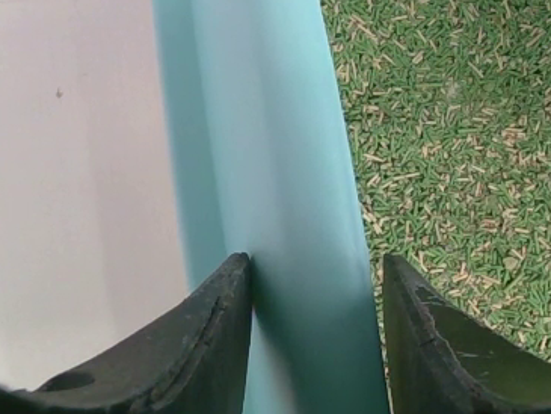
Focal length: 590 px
Subtracting the depth of the point at (x=201, y=156) from that of the point at (x=372, y=210) gives 78 millimeters.
As far as I can tell, the point at (x=328, y=233) is 119 millimeters from the camera.
The estimated depth of the point at (x=61, y=188) from the camera is 277 millimeters.
The point at (x=414, y=26) is at a depth of 296 millimeters.
